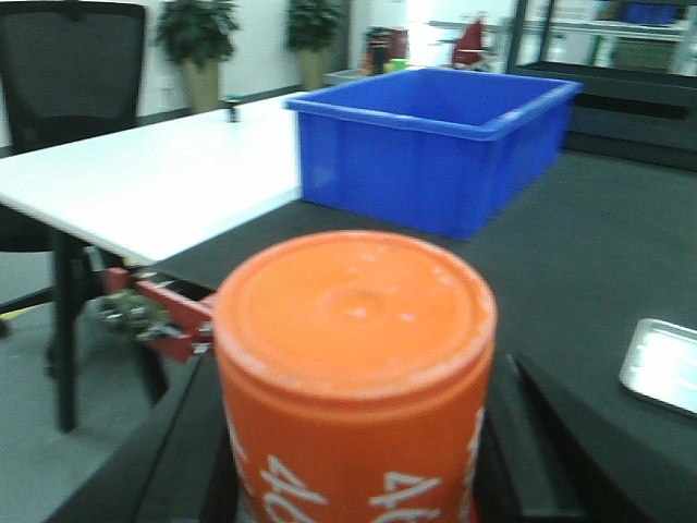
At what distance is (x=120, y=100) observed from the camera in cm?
163.8

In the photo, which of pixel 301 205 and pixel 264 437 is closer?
pixel 264 437

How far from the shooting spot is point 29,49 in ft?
4.692

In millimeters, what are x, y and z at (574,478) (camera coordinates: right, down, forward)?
(32, 34, 78)

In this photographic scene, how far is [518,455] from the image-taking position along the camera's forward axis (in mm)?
83

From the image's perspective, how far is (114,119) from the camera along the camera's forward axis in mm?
1638

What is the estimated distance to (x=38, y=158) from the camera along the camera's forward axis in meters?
1.217

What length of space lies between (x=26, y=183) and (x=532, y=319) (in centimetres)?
97.4

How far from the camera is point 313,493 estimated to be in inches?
3.00

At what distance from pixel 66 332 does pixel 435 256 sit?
1459 mm

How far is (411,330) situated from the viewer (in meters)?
0.081

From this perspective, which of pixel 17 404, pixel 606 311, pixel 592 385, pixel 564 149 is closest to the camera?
pixel 592 385

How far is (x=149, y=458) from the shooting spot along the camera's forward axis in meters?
0.079

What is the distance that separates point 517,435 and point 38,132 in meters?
1.696

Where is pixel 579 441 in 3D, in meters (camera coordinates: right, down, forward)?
(0.033, 0.028, 0.077)

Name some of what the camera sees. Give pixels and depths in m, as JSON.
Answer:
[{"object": "orange capacitor", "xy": [354, 361], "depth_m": 0.076}]

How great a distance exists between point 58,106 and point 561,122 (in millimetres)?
1307

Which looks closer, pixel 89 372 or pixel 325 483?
pixel 325 483
